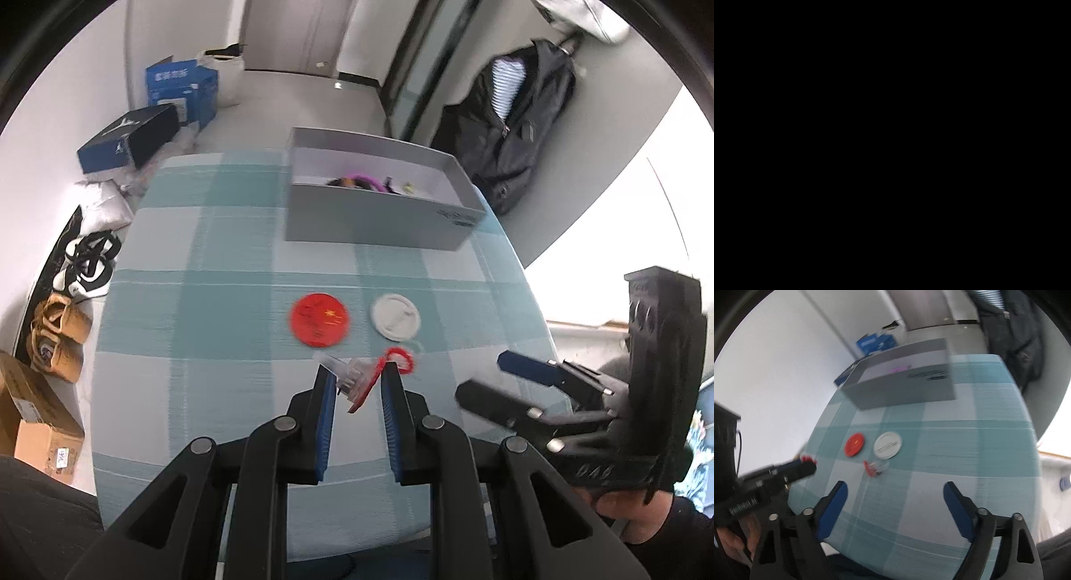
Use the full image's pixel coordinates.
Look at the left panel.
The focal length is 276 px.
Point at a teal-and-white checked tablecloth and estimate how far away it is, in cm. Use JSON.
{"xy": [222, 312], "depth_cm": 18.6}
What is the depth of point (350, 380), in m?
0.12
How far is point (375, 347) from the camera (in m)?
0.21
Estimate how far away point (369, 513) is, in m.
0.15
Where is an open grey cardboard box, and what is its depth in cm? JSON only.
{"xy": [379, 222], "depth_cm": 22.9}
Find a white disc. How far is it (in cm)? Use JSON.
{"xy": [395, 313], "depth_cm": 22.5}
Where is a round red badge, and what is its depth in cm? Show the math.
Location: (318, 318)
Endpoints: (288, 320), (349, 320)
Apparent span = 349 − 288 = 61 px
Actual span ≈ 4.5 cm
Depth = focal length × actual span ÷ apparent span = 276 × 4.5 ÷ 61 = 20.4 cm
